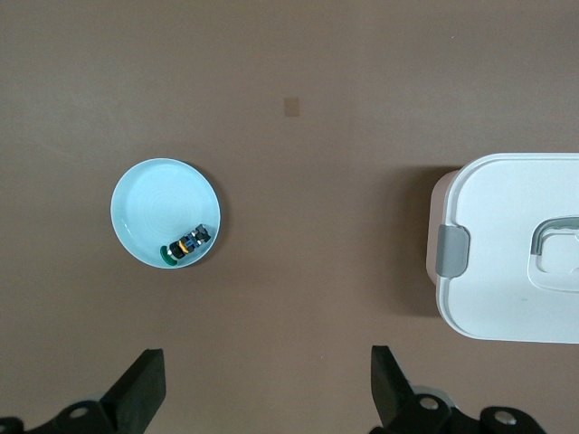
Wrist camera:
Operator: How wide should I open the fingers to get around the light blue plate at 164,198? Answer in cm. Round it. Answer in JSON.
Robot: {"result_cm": 19}
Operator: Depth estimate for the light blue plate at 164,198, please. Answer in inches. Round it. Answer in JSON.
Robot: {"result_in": 23}
